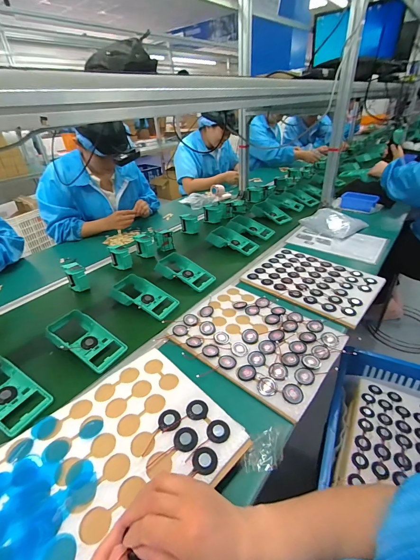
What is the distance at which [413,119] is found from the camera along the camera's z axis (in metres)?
2.12

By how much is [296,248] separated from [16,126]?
875 millimetres

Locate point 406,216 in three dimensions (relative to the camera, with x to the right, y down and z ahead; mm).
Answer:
(930, -301, 1293)

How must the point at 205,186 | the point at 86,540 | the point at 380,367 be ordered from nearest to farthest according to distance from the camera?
1. the point at 86,540
2. the point at 380,367
3. the point at 205,186

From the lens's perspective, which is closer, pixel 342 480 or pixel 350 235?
pixel 342 480

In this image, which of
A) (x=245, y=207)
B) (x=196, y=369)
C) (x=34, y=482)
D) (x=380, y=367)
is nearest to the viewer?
(x=34, y=482)

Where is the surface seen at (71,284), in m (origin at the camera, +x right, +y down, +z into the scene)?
(-0.429, 0.015, 0.847)

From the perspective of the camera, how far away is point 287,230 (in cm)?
114.8

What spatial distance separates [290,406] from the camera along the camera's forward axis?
464mm

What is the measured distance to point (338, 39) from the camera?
150.5 centimetres

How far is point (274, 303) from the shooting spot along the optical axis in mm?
701

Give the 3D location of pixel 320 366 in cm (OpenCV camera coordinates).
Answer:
(21.4, 16.8, 53.0)

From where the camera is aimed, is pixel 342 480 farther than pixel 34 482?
Yes

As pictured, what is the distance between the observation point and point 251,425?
0.47 metres

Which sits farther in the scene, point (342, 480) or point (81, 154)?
point (81, 154)

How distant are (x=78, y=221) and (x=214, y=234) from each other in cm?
59.5

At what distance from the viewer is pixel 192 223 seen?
115.7 cm

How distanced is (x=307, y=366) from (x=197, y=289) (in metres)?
0.37

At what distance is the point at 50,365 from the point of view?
0.59 metres

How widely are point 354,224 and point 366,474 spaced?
0.85 metres

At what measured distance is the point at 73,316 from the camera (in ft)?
2.15

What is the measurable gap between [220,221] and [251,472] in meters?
1.05

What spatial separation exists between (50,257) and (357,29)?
1.39 meters
